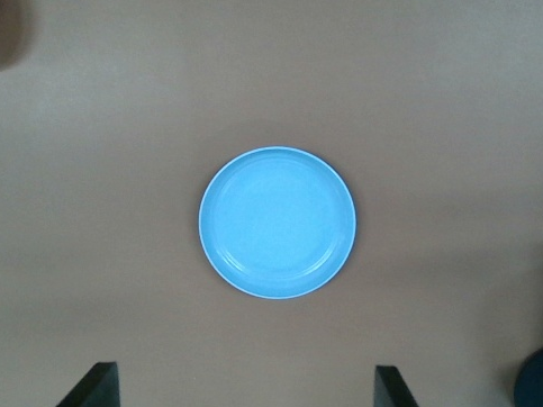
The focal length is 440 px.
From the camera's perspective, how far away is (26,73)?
1.807 ft

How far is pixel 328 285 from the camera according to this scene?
0.588 metres

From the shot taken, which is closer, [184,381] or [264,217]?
[264,217]

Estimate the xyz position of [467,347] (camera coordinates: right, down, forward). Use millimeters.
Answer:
(276, 204, 599)

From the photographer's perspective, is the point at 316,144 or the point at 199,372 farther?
the point at 199,372

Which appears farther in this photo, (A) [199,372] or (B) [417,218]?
(A) [199,372]

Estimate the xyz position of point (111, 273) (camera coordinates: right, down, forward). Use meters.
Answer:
(-0.218, 0.096, 0.595)

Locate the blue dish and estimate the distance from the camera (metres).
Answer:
[277, 224], 0.569 metres

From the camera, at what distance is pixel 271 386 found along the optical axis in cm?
61.8

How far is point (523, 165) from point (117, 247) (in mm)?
543

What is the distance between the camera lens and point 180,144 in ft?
1.839

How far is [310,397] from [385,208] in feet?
0.966

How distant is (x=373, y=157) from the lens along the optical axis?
556mm

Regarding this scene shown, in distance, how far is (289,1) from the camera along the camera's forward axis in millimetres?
526

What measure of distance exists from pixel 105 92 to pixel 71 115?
5.3 cm

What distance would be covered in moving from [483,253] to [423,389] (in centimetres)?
21.5

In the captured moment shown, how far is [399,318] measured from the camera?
0.594 meters

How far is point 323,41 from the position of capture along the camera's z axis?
533mm
